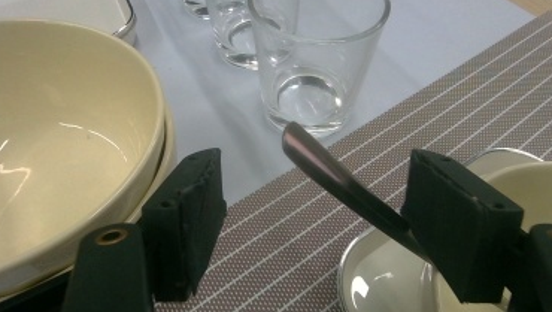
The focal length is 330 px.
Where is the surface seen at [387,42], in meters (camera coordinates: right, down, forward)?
(0.096, -0.098, 0.274)

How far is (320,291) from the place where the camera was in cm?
16.8

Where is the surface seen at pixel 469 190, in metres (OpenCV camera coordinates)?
(0.044, 0.008, 0.072)

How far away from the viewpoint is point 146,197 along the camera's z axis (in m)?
0.118

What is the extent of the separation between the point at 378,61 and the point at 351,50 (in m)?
0.121

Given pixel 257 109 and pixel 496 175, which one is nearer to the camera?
pixel 496 175

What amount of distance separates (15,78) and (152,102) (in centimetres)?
7.7

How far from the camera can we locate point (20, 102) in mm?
164

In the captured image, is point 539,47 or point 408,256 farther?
point 539,47

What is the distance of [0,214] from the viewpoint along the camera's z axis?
156 millimetres

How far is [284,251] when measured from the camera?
0.588 feet

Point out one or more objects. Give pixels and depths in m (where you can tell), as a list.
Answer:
- dark metal utensil handle (327, 172)
- small white dish (372, 282): 0.169 m

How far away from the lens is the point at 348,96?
19.3cm

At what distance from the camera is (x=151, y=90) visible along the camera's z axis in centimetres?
13.9

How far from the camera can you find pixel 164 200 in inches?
2.78

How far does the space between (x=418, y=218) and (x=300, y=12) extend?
0.162 m

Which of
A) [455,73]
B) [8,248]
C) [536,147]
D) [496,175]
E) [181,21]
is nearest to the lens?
[496,175]

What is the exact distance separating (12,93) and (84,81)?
0.034 m
